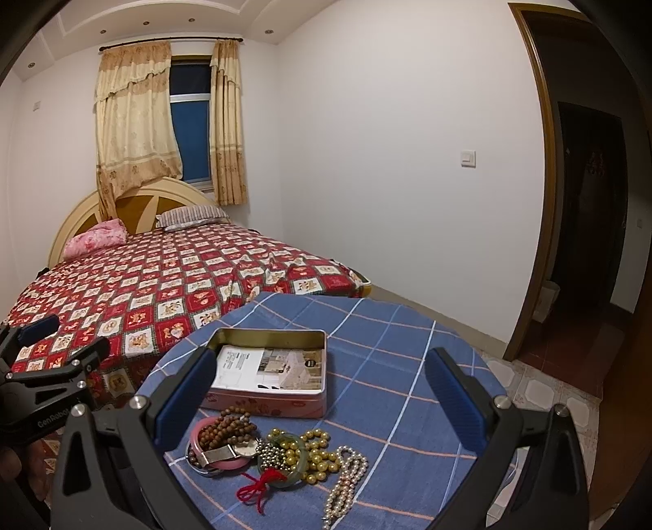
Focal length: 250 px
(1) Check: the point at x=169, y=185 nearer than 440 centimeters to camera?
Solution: Yes
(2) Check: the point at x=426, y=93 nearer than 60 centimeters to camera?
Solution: No
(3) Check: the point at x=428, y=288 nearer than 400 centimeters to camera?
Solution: Yes
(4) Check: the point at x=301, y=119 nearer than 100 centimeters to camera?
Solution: No
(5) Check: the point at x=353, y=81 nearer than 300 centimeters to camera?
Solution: Yes
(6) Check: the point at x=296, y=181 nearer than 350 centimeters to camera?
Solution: Yes
